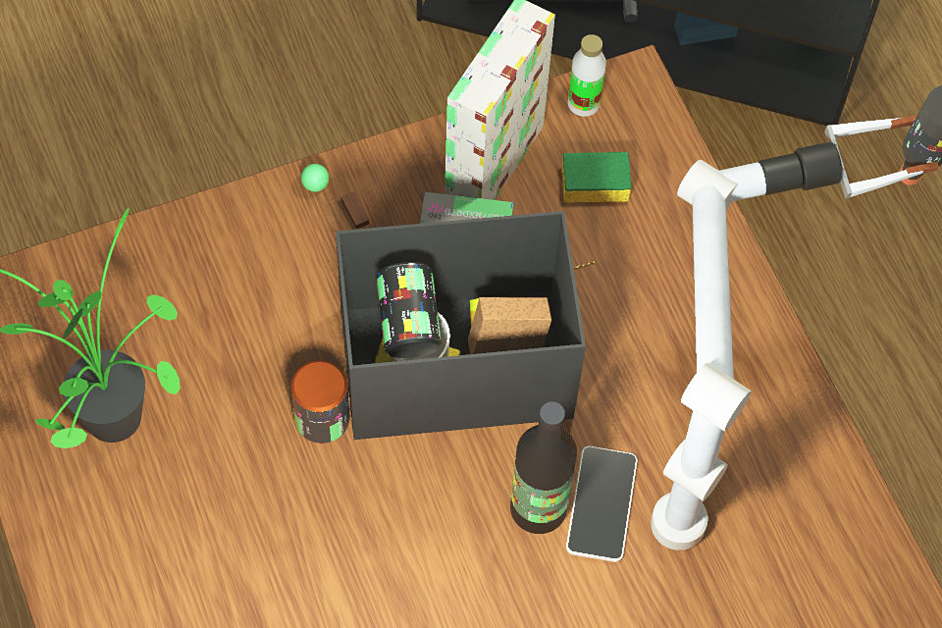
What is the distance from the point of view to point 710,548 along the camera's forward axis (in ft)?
8.928

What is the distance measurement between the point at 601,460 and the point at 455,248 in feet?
1.132

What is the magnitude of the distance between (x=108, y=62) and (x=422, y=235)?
5.046 feet

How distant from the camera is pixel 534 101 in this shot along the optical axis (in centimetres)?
289.3

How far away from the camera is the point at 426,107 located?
4.014m

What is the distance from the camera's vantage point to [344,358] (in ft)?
9.302

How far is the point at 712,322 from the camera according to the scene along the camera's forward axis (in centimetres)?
242.7

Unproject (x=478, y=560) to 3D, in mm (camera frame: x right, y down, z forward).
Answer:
(10, 324, 2705)

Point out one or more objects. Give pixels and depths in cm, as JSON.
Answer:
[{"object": "sponge", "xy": [596, 177], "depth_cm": 293.5}, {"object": "can", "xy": [320, 401], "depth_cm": 268.3}]

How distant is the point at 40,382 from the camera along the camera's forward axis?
2.807m

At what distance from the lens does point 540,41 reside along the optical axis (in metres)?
2.764

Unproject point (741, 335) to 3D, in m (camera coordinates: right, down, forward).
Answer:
(0.377, 0.029, 2.868)

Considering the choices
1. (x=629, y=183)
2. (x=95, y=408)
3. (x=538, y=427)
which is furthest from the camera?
(x=629, y=183)

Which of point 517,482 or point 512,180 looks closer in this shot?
point 517,482

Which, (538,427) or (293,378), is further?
(293,378)

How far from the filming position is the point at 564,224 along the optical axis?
268.9 cm

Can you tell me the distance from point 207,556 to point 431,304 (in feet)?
1.453

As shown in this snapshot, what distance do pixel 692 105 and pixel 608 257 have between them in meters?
1.185
